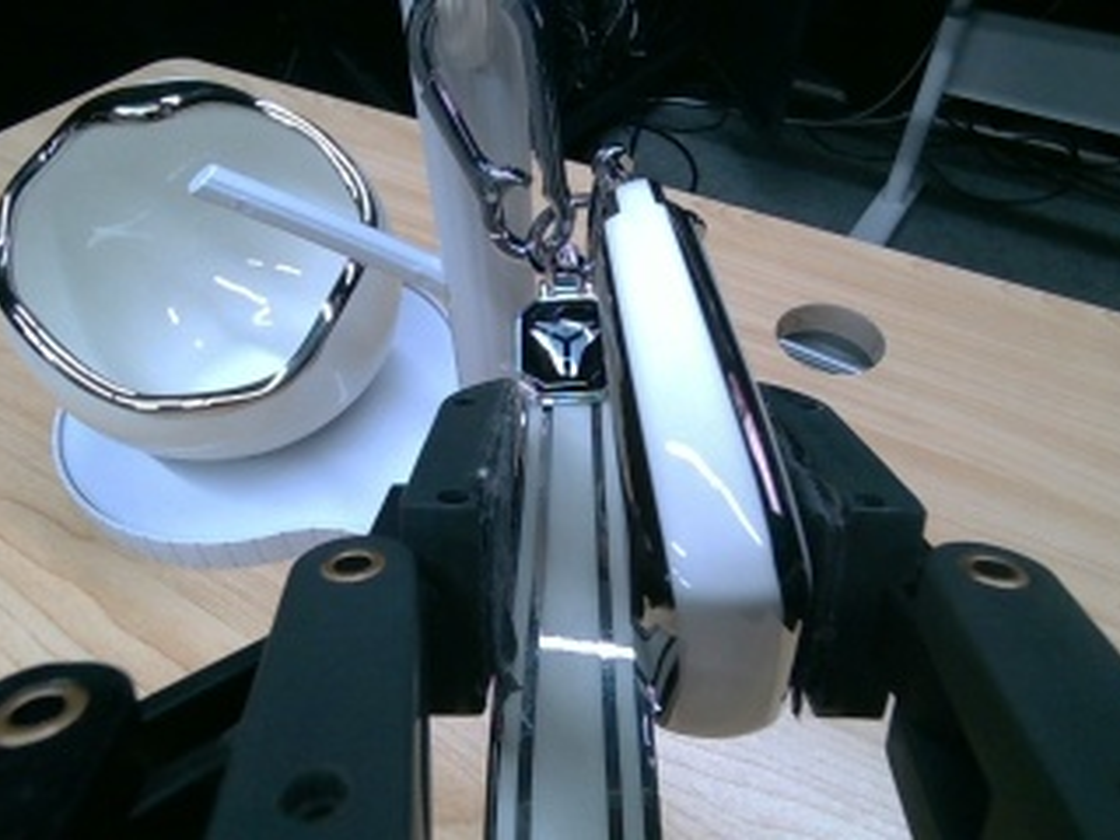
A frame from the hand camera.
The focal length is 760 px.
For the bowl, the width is 0.132 metres.
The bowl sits 0.310 metres from the camera.
